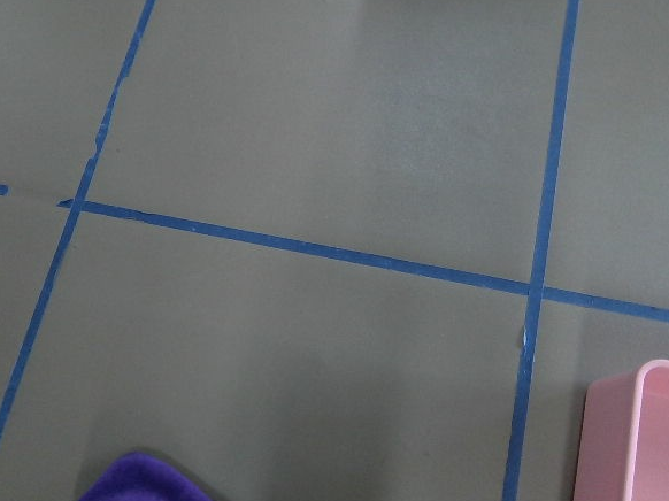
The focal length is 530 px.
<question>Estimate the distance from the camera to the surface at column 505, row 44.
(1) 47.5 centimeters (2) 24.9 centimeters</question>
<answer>(1)</answer>
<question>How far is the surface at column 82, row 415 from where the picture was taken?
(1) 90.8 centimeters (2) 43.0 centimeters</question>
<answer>(2)</answer>
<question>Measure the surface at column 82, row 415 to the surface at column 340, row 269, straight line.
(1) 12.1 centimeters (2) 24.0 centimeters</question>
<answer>(2)</answer>
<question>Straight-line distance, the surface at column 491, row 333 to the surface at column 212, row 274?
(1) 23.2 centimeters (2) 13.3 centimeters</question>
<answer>(1)</answer>
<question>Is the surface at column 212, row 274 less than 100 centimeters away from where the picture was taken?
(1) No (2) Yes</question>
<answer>(2)</answer>
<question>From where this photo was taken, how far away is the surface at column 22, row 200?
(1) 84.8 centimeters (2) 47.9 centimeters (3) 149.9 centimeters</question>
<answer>(2)</answer>
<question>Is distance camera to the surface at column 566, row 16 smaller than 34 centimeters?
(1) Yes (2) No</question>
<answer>(2)</answer>
